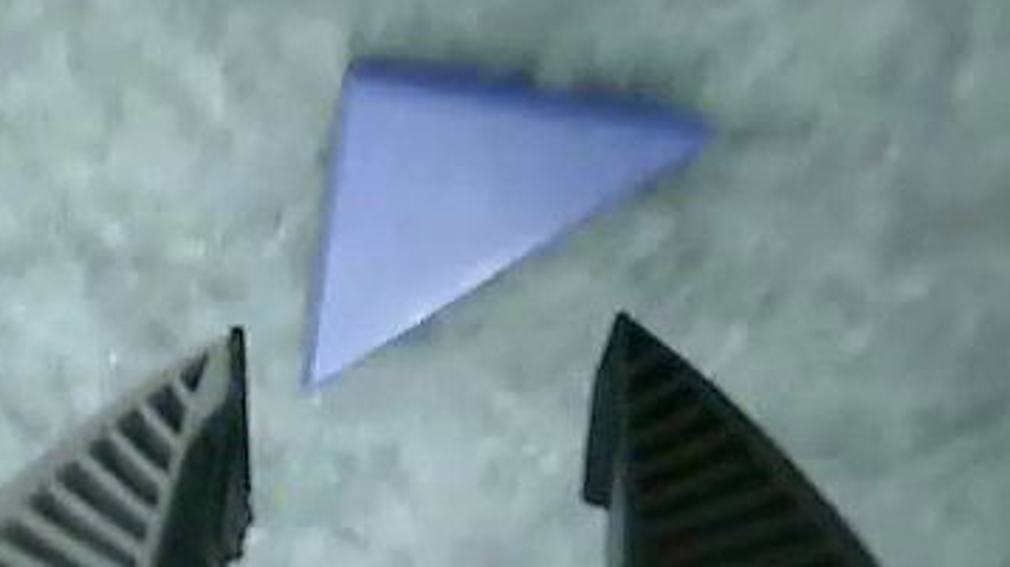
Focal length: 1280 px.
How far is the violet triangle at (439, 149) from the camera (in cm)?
16.7
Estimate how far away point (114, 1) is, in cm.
16.2
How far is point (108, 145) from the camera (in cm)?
16.9
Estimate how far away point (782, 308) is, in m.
0.177
